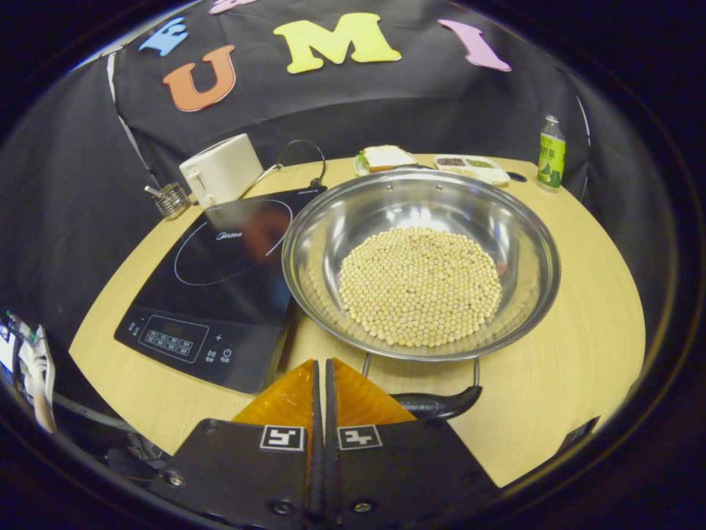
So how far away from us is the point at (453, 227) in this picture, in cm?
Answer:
29.1
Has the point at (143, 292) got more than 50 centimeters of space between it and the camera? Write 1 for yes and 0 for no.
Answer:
0
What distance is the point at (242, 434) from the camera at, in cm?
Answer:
5.5
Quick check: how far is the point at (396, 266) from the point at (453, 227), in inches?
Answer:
4.2
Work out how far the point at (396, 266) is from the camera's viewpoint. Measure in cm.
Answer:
26.1
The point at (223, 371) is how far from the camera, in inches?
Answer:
6.2
